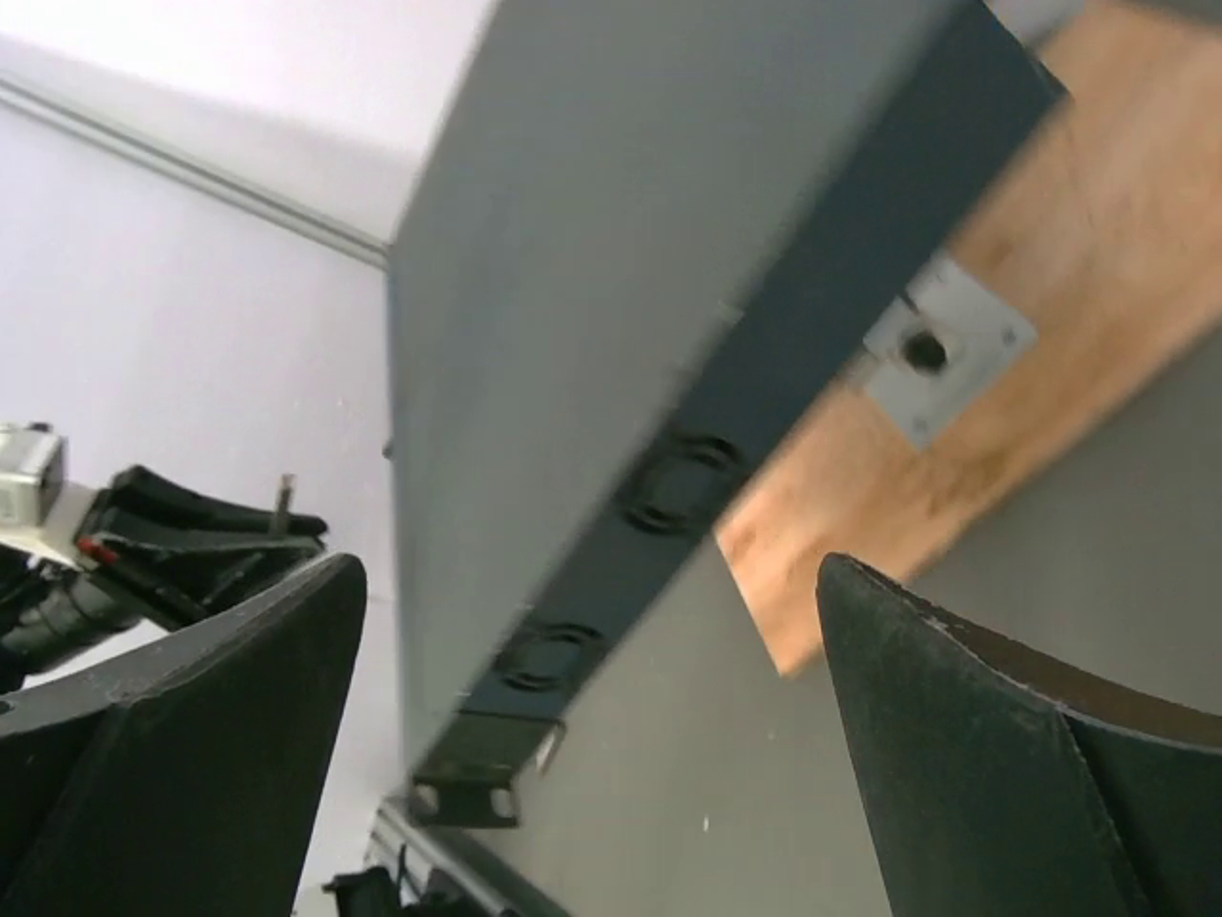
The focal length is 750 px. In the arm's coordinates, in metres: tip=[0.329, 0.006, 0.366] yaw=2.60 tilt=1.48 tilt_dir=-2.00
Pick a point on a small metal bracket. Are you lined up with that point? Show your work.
Small metal bracket: pixel (944, 342)
Spot straight below the gripper: (1189, 763)
Offset right in the image ≈ -0.031 m
Offset up in the image ≈ 0.244 m
Image right, in the arm's axes = (cos(yaw), sin(yaw)) = (cos(2.60), sin(2.60)) = (-0.857, 0.516)
Image up, in the arm's axes = (-sin(yaw), cos(yaw)) = (-0.516, -0.857)
Move = offset right · image right + offset up · image up = -0.031 · (-0.857, 0.516) + 0.244 · (-0.516, -0.857) = (-0.099, -0.225) m
Target = tip + move = (0.329, 0.006) + (-0.099, -0.225) = (0.230, -0.219) m
Length of the move = √((-0.099)² + (-0.225)²) = 0.246 m
Lined up (within 0.02 m)? 0.246 ≥ 0.02, so no
